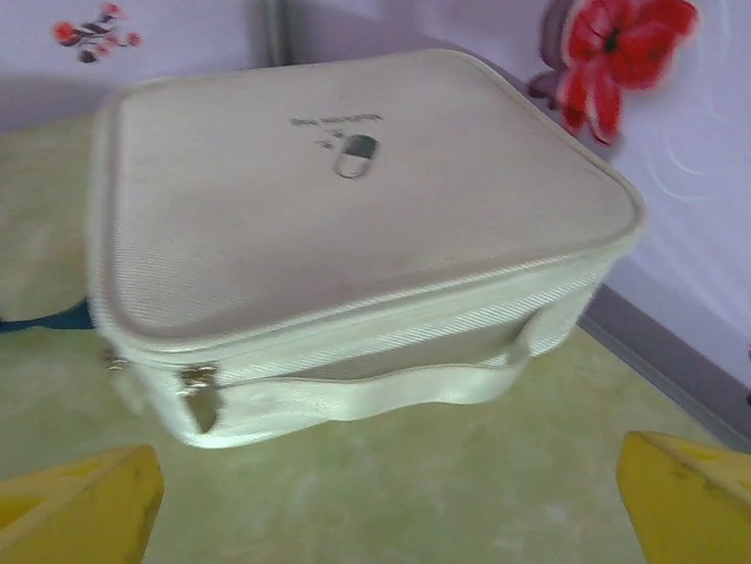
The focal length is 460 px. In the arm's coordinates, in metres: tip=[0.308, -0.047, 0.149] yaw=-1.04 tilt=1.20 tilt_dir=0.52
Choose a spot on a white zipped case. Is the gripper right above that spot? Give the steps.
White zipped case: at (352, 223)
Where the gripper would land: (383, 526)
Offset right in the image ≈ -0.012 m
Offset up in the image ≈ 0.123 m
Image right, in the arm's axes = (cos(yaw), sin(yaw)) = (cos(-1.04), sin(-1.04)) = (0.506, -0.862)
Image up, in the arm's axes = (-sin(yaw), cos(yaw)) = (0.862, 0.506)
Move = offset right * image right + offset up * image up = -0.012 * (0.506, -0.862) + 0.123 * (0.862, 0.506) = (0.100, 0.073) m
Target = tip + move = (0.308, -0.047) + (0.100, 0.073) = (0.408, 0.026) m
Length of the move = sqrt(0.100^2 + 0.073^2) = 0.124 m
Lined up (within 0.02 m)? 0.124 >= 0.02, so no
